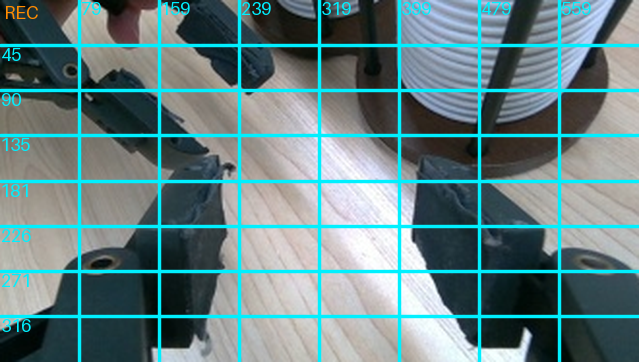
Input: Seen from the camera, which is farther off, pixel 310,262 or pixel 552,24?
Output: Pixel 310,262.
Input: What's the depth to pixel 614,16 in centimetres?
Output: Roughly 16.1 cm.
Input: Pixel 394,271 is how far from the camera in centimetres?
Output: Roughly 17.5 cm.
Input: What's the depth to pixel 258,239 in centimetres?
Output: Roughly 19.2 cm.
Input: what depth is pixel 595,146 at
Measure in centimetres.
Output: Roughly 18.5 cm.
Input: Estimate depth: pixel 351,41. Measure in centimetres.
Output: Roughly 21.8 cm.
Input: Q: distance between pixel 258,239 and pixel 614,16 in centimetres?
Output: Roughly 16.5 cm.
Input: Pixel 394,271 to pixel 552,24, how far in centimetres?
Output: Roughly 10.4 cm.
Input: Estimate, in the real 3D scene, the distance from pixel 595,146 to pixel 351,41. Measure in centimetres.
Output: Roughly 11.9 cm.
